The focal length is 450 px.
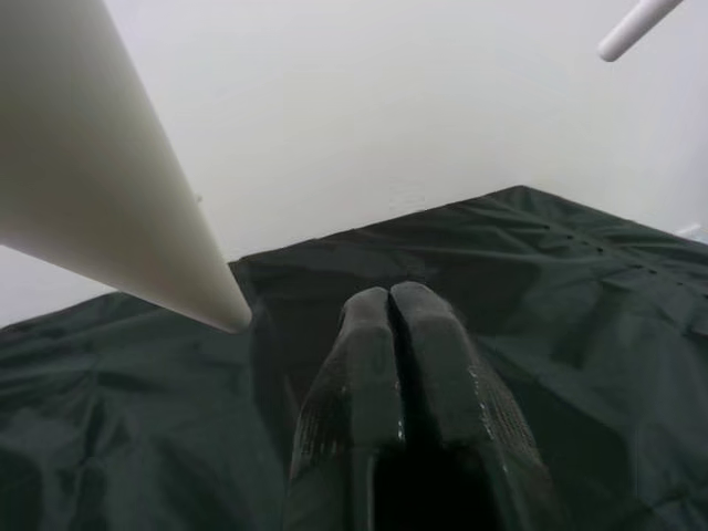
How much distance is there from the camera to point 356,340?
0.233 ft

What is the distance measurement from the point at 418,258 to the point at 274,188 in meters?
0.186

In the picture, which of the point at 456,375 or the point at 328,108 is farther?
the point at 328,108

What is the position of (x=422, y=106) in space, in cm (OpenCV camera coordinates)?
(7.8, -19.3, 55.1)

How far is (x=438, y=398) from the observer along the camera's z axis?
0.060 m

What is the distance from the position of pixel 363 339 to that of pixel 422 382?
1.2 centimetres

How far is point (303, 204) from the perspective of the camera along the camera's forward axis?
0.549 meters

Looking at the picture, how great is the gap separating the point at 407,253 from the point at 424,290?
440 millimetres

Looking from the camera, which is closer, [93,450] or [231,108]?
[93,450]

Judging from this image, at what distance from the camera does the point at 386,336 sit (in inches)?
2.81

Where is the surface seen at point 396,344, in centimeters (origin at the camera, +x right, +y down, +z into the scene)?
(0.6, 1.3, 7.2)

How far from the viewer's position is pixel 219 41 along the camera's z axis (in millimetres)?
433

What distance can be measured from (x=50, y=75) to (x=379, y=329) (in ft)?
0.230

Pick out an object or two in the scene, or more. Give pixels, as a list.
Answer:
- white tapered table leg (101, 187)

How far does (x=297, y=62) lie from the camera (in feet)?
1.553

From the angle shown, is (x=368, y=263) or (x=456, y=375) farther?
(x=368, y=263)

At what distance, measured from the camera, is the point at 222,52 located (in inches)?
17.35

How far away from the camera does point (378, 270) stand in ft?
1.646
